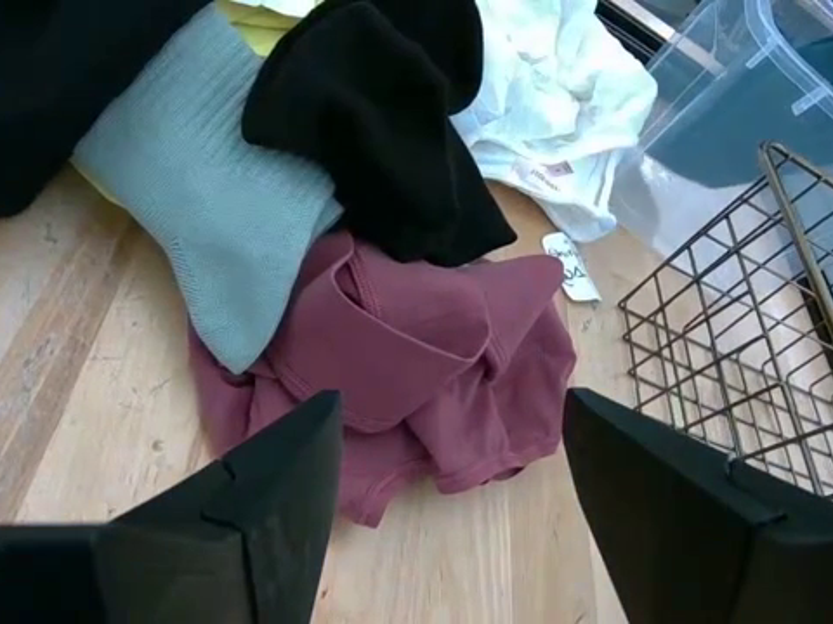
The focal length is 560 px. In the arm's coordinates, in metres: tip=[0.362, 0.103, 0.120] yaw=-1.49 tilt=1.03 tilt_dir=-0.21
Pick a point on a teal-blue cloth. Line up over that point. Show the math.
Teal-blue cloth: at (229, 200)
Spot straight below the gripper: (277, 543)
Gap right in the image ≈ -0.045 m
Gap up in the image ≈ 0.104 m
Image right, in the arm's axes = (cos(yaw), sin(yaw)) = (cos(-1.49), sin(-1.49)) = (0.081, -0.997)
Image up, in the arm's axes = (-sin(yaw), cos(yaw)) = (0.997, 0.081)
Move = gap right * image right + gap up * image up = -0.045 * (0.081, -0.997) + 0.104 * (0.997, 0.081) = (0.100, 0.053) m
New position = tip + move = (0.362, 0.103) + (0.100, 0.053) = (0.462, 0.156) m
Distance to move = sqrt(0.100^2 + 0.053^2) = 0.113 m
Lined up before moving (within 0.02 m)? 0.113 >= 0.02, so no
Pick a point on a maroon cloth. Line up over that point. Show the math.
Maroon cloth: at (438, 344)
Spot straight below the gripper: (277, 543)
Gap right in the image ≈ 0.037 m
Gap up in the image ≈ 0.063 m
Image right, in the arm's axes = (cos(yaw), sin(yaw)) = (cos(-1.49), sin(-1.49)) = (0.081, -0.997)
Image up, in the arm's axes = (-sin(yaw), cos(yaw)) = (0.997, 0.081)
Move = gap right * image right + gap up * image up = 0.037 * (0.081, -0.997) + 0.063 * (0.997, 0.081) = (0.066, -0.032) m
New position = tip + move = (0.362, 0.103) + (0.066, -0.032) = (0.428, 0.071) m
Distance to move = sqrt(0.066^2 + (-0.032)^2) = 0.073 m
Lined up before moving (within 0.02 m)? 0.073 >= 0.02, so no
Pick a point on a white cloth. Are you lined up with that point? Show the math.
White cloth: at (550, 123)
Spot straight below the gripper: (277, 543)
Gap right in the image ≈ 0.137 m
Gap up in the image ≈ 0.263 m
Image right, in the arm's axes = (cos(yaw), sin(yaw)) = (cos(-1.49), sin(-1.49)) = (0.081, -0.997)
Image up, in the arm's axes = (-sin(yaw), cos(yaw)) = (0.997, 0.081)
Move = gap right * image right + gap up * image up = 0.137 * (0.081, -0.997) + 0.263 * (0.997, 0.081) = (0.273, -0.115) m
New position = tip + move = (0.362, 0.103) + (0.273, -0.115) = (0.635, -0.012) m
Distance to move = sqrt(0.273^2 + (-0.115)^2) = 0.296 m
Lined up (within 0.02 m)? 0.296 >= 0.02, so no
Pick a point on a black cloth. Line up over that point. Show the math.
Black cloth: at (368, 75)
Spot straight below the gripper: (277, 543)
Gap right in the image ≈ -0.008 m (measured in the arm's xy plane; from this camera angle, the point appears right of the landing spot)
Gap up in the image ≈ 0.152 m
Image right, in the arm's axes = (cos(yaw), sin(yaw)) = (cos(-1.49), sin(-1.49)) = (0.081, -0.997)
Image up, in the arm's axes = (-sin(yaw), cos(yaw)) = (0.997, 0.081)
Move = gap right * image right + gap up * image up = -0.008 * (0.081, -0.997) + 0.152 * (0.997, 0.081) = (0.151, 0.020) m
New position = tip + move = (0.362, 0.103) + (0.151, 0.020) = (0.513, 0.123) m
Distance to move = sqrt(0.151^2 + 0.020^2) = 0.152 m
Lined up before moving (within 0.02 m)? 0.152 >= 0.02, so no
